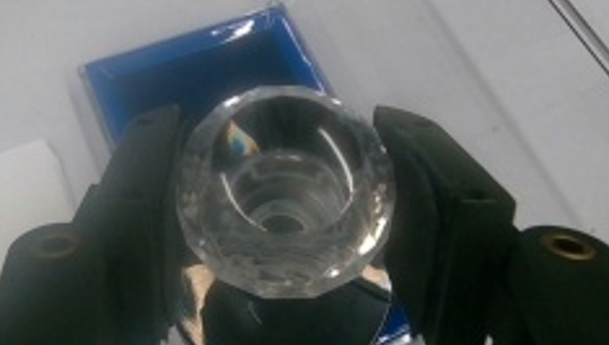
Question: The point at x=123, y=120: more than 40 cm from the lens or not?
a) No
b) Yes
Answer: a)

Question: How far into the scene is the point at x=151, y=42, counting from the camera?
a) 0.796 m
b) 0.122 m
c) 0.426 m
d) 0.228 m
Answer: d)

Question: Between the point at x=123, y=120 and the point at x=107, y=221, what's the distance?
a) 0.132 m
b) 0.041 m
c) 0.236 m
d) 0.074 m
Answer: a)

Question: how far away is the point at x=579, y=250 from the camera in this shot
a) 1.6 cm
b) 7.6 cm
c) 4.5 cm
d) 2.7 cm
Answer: b)

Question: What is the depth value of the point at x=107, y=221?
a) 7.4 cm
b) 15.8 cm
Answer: a)

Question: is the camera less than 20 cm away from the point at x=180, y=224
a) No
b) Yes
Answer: b)

